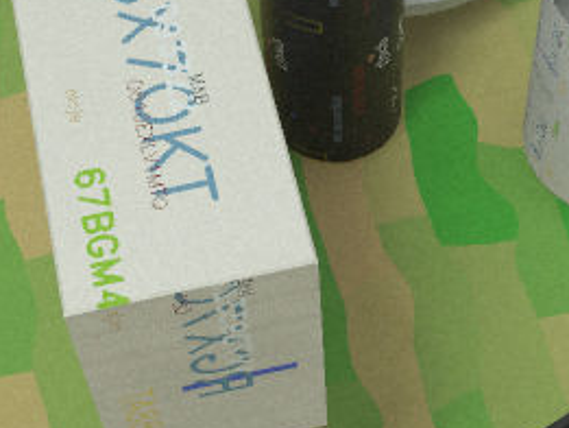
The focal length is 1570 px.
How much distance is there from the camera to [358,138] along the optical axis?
60.9cm

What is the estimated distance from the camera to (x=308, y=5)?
0.536m

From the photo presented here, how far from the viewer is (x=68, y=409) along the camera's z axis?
578 millimetres

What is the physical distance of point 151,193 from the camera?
0.371 m

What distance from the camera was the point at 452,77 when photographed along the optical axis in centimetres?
64.5

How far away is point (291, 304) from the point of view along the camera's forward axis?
0.375 m

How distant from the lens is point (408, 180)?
0.622 meters
